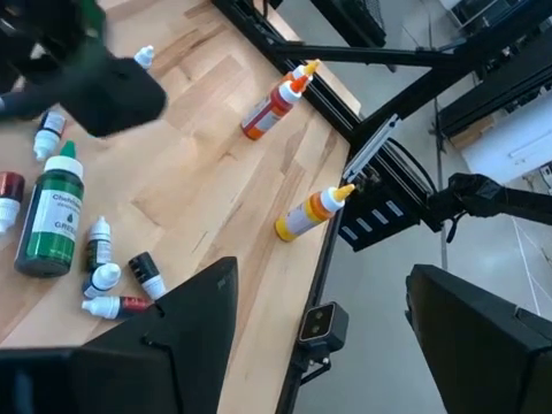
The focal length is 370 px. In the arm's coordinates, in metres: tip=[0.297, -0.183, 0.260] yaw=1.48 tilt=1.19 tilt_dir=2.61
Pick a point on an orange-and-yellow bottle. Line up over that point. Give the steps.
Orange-and-yellow bottle: at (324, 202)
Going straight down, the gripper lands at: (35, 398)
Offset right in the picture ≈ 0.191 m
Offset up in the picture ≈ 0.219 m
Picture right, in the arm's axes = (cos(yaw), sin(yaw)) = (cos(1.48), sin(1.48)) = (0.091, 0.996)
Picture up, in the arm's axes = (-sin(yaw), cos(yaw)) = (-0.996, 0.091)
Move = offset right × picture right + offset up × picture up = 0.191 × (0.091, 0.996) + 0.219 × (-0.996, 0.091) = (-0.201, 0.210) m
New position = tip + move = (0.297, -0.183) + (-0.201, 0.210) = (0.096, 0.027) m
Length of the move = √((-0.201)² + 0.210²) = 0.291 m
Lined up already (within 0.02 m)? 0.291 ≥ 0.02, so no
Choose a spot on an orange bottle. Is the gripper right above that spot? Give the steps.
Orange bottle: at (275, 105)
Going straight down, the gripper lands at: (35, 398)
Offset right in the picture ≈ 0.123 m
Offset up in the picture ≈ 0.351 m
Picture right, in the arm's axes = (cos(yaw), sin(yaw)) = (cos(1.48), sin(1.48)) = (0.091, 0.996)
Picture up, in the arm's axes = (-sin(yaw), cos(yaw)) = (-0.996, 0.091)
Move = offset right × picture right + offset up × picture up = 0.123 × (0.091, 0.996) + 0.351 × (-0.996, 0.091) = (-0.338, 0.154) m
New position = tip + move = (0.297, -0.183) + (-0.338, 0.154) = (-0.041, -0.029) m
Length of the move = √((-0.338)² + 0.154²) = 0.371 m
Lined up (within 0.02 m)? 0.371 ≥ 0.02, so no
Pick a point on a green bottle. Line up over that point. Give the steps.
Green bottle: at (45, 252)
Going straight down, the gripper lands at: (35, 398)
Offset right in the picture ≈ -0.037 m, after correcting for the viewing angle (in raw pixels, the point is right of the landing spot)
Offset up in the picture ≈ 0.084 m
Picture right, in the arm's axes = (cos(yaw), sin(yaw)) = (cos(1.48), sin(1.48)) = (0.091, 0.996)
Picture up, in the arm's axes = (-sin(yaw), cos(yaw)) = (-0.996, 0.091)
Move = offset right × picture right + offset up × picture up = -0.037 × (0.091, 0.996) + 0.084 × (-0.996, 0.091) = (-0.087, -0.029) m
New position = tip + move = (0.297, -0.183) + (-0.087, -0.029) = (0.210, -0.212) m
Length of the move = √((-0.087)² + (-0.029)²) = 0.092 m
Lined up already (within 0.02 m)? 0.092 ≥ 0.02, so no
